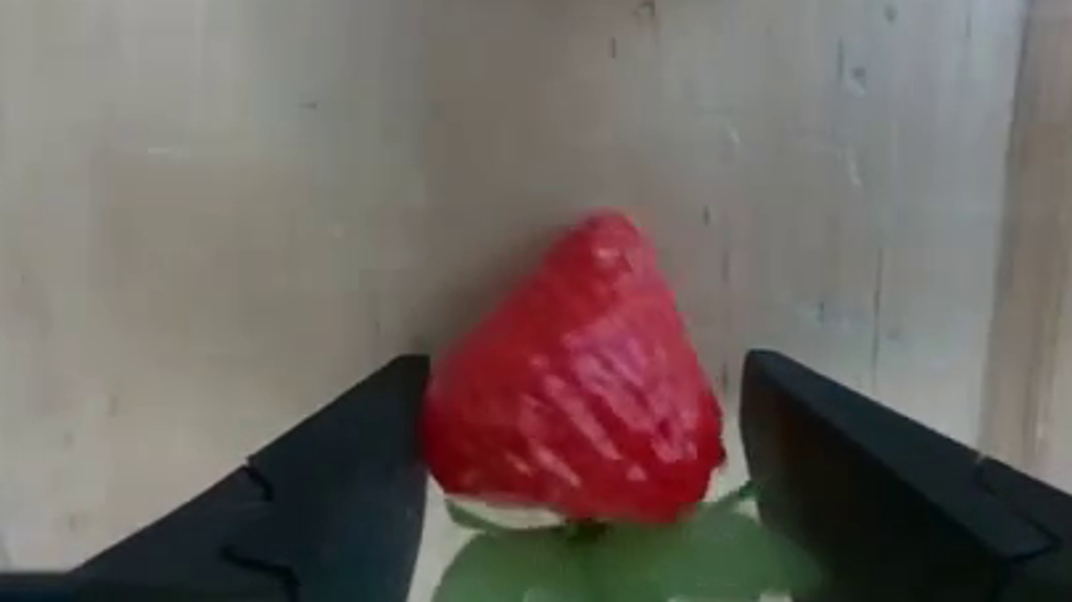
Can you tell how far the small red strawberry at (579, 389) is from the camera?
roughly 8.3 cm
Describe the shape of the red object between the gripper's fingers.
It is roughly cone-shaped, with a wide base and a rounded tip.
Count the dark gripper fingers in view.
There are two dark gripper fingers.
Does the small red strawberry at (579, 389) measure less than 4 cm from side to side?
yes
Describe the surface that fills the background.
It is a pale, worn-looking surface with small dark marks and scratches.
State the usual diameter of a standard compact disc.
About 12 centimetres
